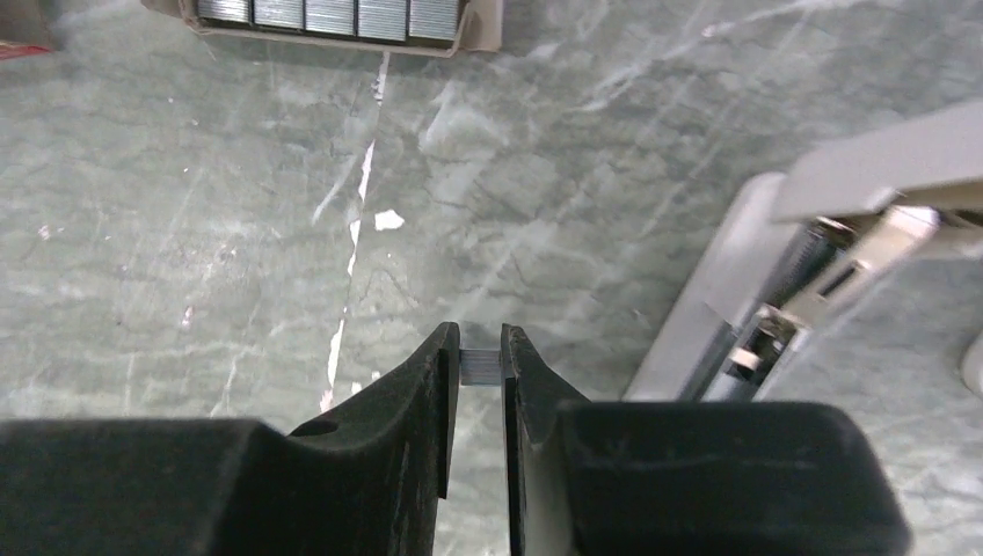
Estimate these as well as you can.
### sideways move needed to align with the stapler seen at column 875, row 197 in meters?
The lateral offset of the stapler seen at column 875, row 197 from the gripper fingertips is 0.083 meters to the right.

